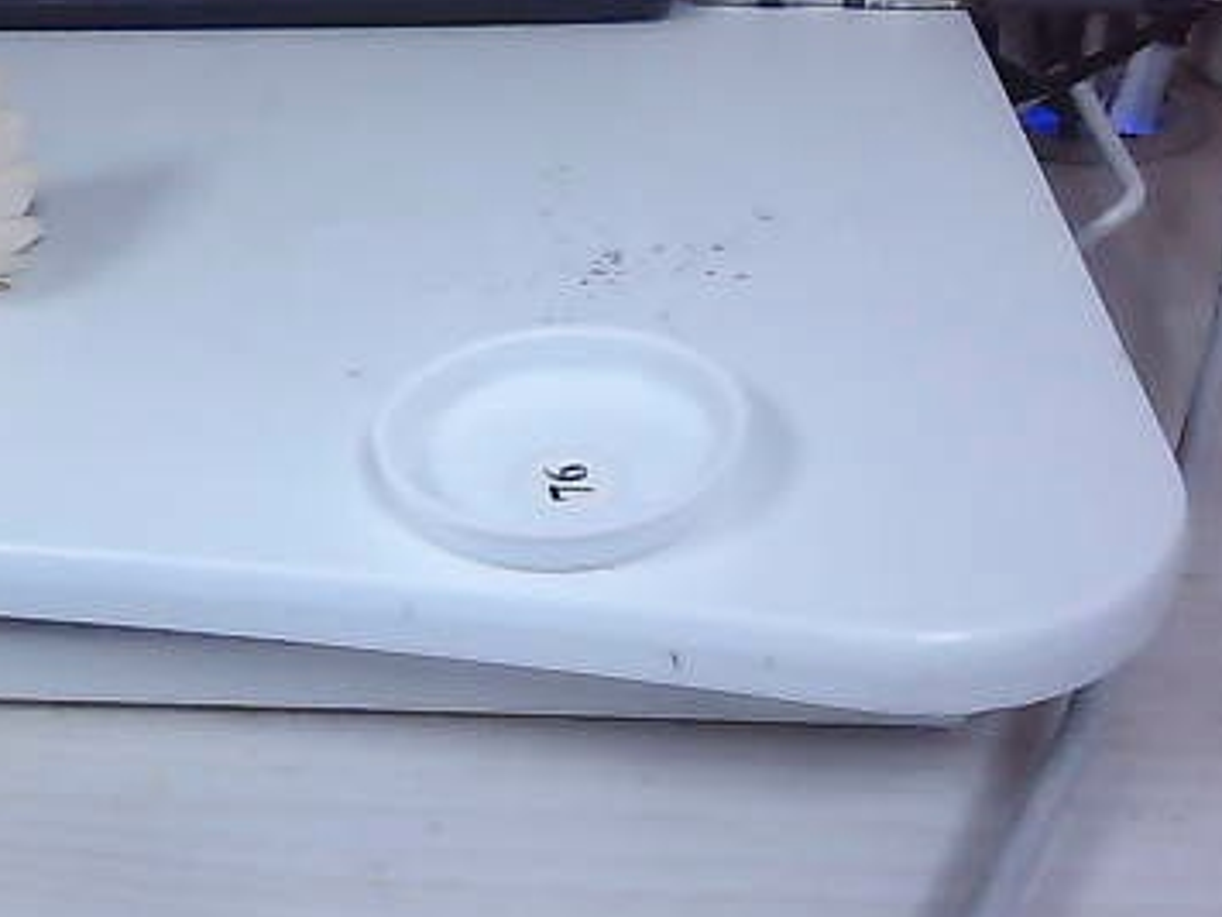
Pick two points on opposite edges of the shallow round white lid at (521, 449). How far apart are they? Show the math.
Physical span: about 7.7 cm
Endpoints: (369, 449), (780, 449)
Span in pixels = 780 - 369 = 411 px
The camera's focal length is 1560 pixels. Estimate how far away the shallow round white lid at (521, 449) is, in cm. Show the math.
Distance from the camera = focal length * physical span / span in pixels = 1560 * 7.7 / 411 = 29.2 cm
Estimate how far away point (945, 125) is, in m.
0.390
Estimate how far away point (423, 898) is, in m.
0.289
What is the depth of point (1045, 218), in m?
0.351
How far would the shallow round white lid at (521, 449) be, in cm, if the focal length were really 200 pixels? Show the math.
Distance from the camera = focal length * physical span / span in pixels = 200 * 7.7 / 411 = 3.7 cm
